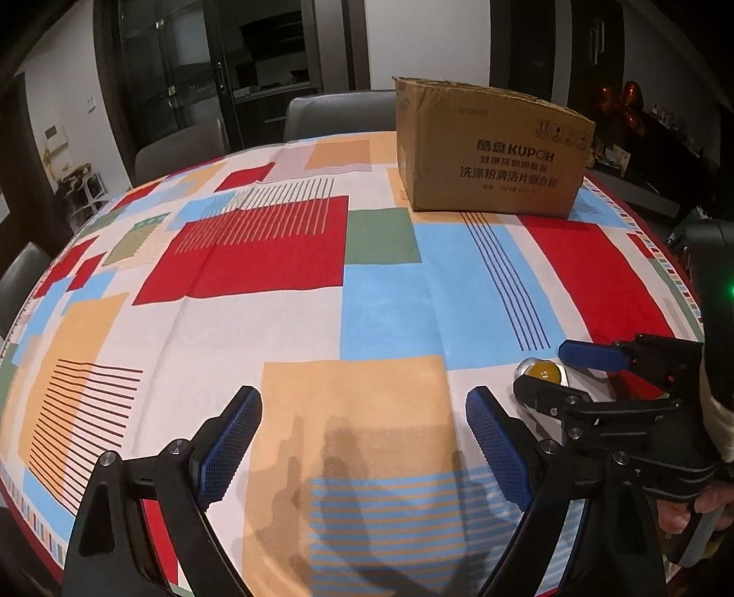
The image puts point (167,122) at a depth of 1075 mm.
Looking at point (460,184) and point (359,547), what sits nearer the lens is point (359,547).
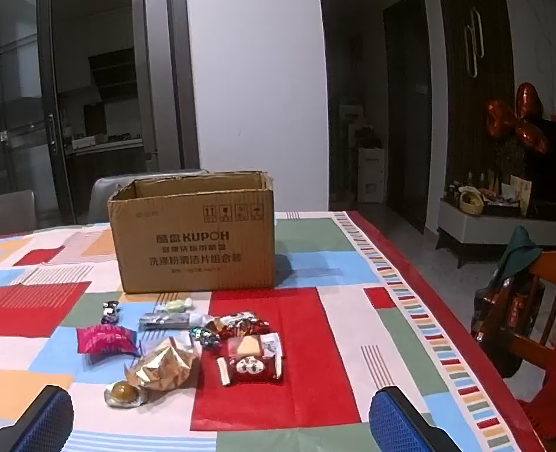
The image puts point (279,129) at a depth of 1590 mm.
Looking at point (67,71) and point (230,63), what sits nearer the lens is point (230,63).
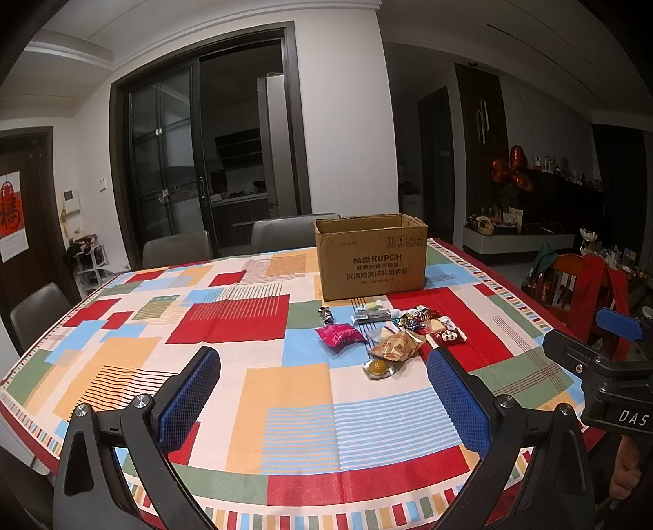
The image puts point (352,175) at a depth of 1516 mm.
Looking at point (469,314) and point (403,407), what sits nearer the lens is point (403,407).
